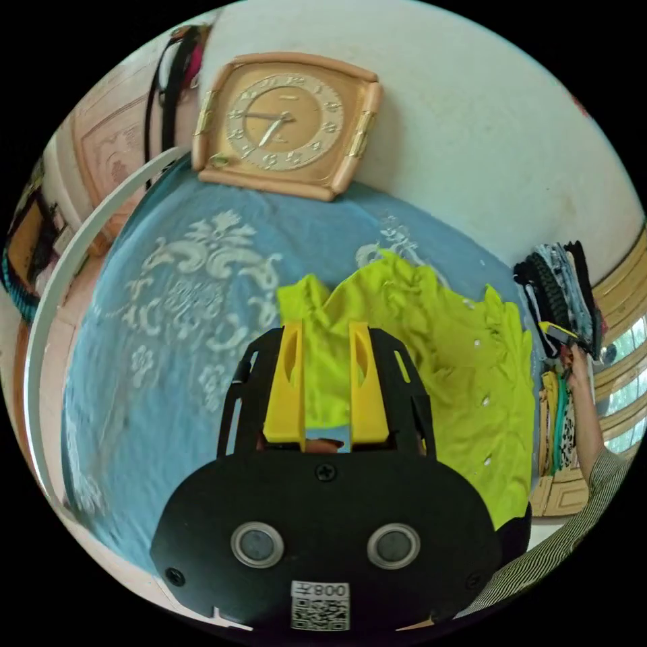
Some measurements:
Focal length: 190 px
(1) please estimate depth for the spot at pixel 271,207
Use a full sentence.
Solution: The distance from the camera to the spot at pixel 271,207 is 13.2 inches.
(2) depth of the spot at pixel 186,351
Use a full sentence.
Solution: The spot at pixel 186,351 appears at a camera distance of 8.0 inches.
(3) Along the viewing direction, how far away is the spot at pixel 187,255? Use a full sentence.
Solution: In camera coordinates, the spot at pixel 187,255 has a depth of 9.8 inches.
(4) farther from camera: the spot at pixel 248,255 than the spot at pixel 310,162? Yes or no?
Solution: no
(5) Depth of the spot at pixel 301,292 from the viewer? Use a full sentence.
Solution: The image puts the spot at pixel 301,292 at a depth of 10.2 inches.
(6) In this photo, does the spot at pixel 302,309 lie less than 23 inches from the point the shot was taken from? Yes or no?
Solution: yes
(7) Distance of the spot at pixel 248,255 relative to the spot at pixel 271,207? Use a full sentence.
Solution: The estimated distance from the spot at pixel 248,255 to the spot at pixel 271,207 is 5.6 inches.
